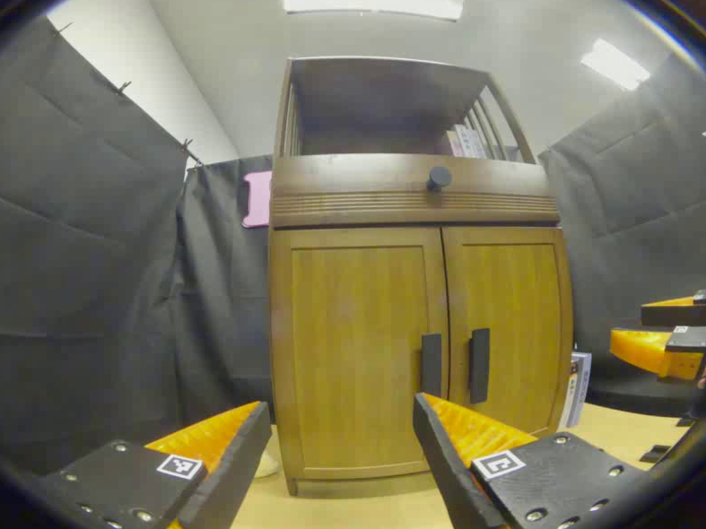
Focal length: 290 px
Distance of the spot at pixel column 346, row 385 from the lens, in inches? 15.3 in.
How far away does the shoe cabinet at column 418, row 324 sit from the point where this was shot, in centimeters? 41.3 cm.
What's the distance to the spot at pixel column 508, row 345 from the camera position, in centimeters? 41.1 cm.
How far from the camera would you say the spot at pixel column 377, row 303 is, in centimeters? 41.8 cm.
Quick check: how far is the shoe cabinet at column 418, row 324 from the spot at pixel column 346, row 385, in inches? 5.8 in.
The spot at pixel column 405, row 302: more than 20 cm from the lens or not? Yes.
